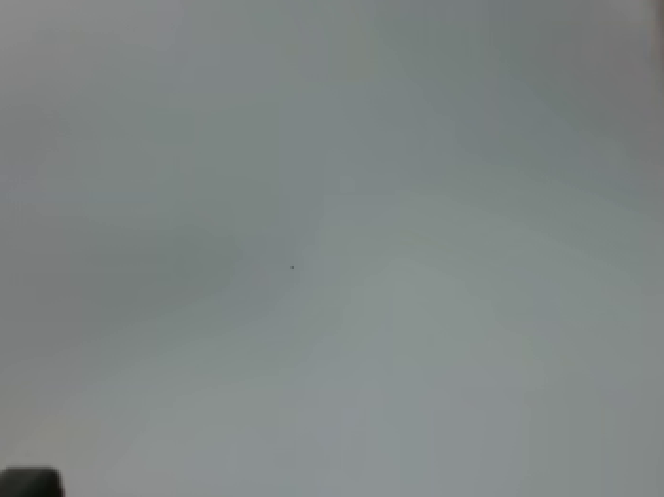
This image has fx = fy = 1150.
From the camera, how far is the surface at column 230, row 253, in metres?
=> About 0.408 metres from the camera.
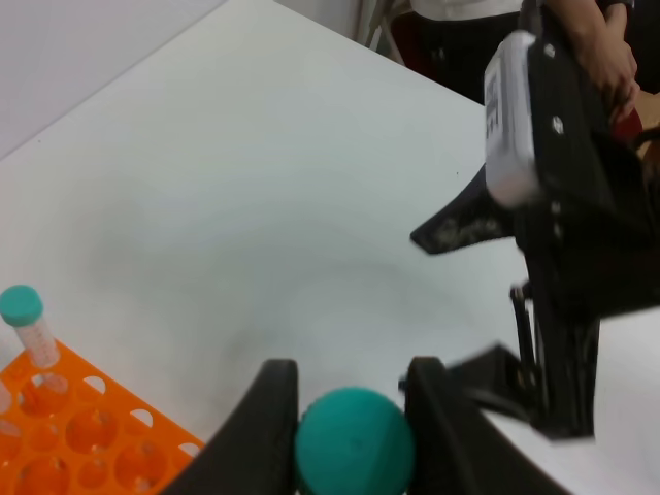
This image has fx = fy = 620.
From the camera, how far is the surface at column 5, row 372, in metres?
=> About 0.371 metres from the camera.
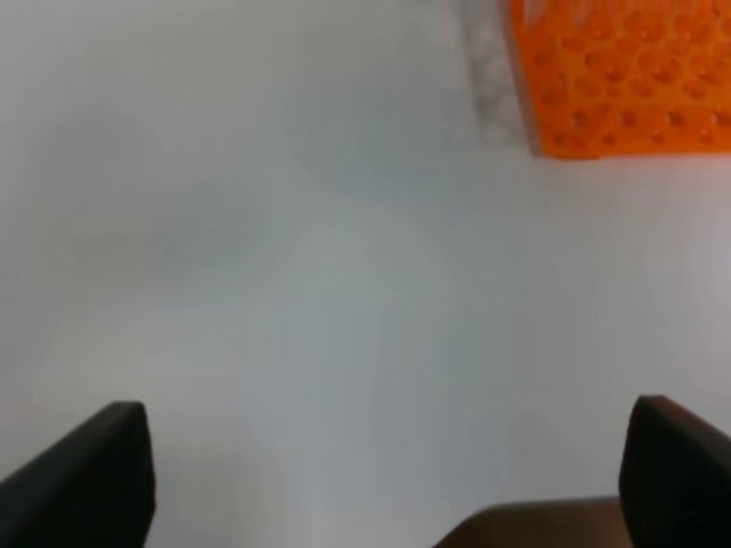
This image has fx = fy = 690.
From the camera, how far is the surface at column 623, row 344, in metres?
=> About 0.391 metres from the camera.
